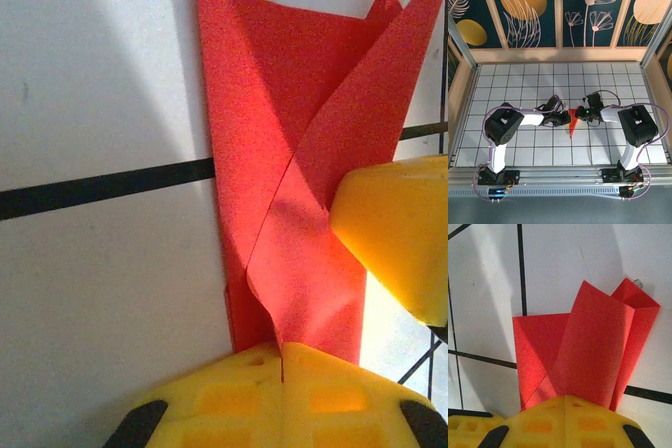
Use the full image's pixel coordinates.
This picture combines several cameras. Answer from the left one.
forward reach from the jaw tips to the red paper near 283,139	16 millimetres
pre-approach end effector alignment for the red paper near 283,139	right: 1 millimetre and up: 52 millimetres
